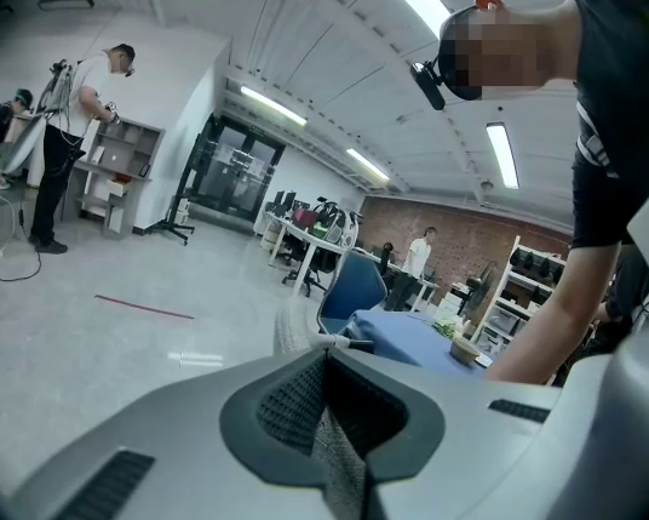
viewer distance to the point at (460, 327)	0.731 metres
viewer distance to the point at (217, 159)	3.957 metres
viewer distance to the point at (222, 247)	2.790 metres
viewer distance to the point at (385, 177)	3.887 metres
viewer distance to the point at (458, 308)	2.719 metres
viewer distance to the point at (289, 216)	2.920 metres
